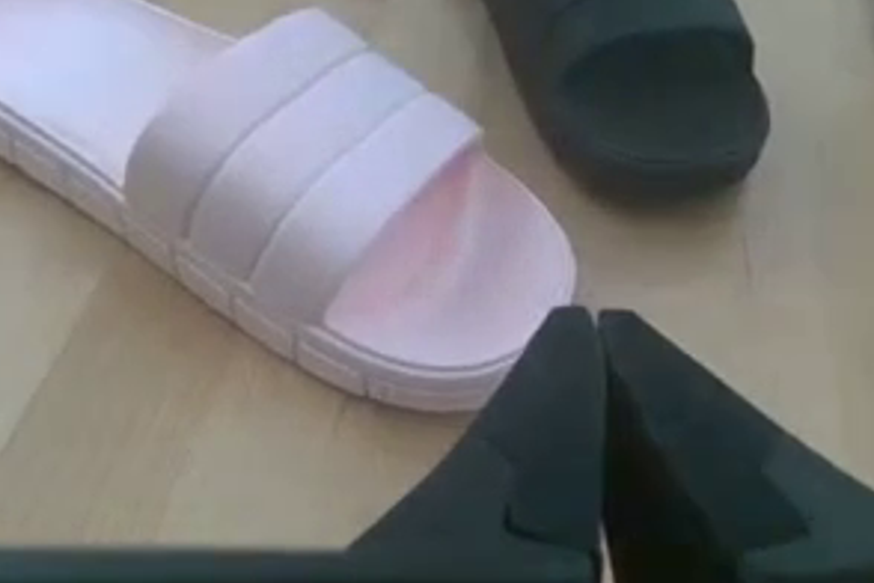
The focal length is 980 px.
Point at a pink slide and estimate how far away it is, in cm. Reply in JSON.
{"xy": [272, 162], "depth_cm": 26.6}
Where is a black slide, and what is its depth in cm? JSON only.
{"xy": [613, 13], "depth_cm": 35.9}
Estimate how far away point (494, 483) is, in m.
0.07
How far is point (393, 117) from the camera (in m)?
0.30
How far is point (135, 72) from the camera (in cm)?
33.2
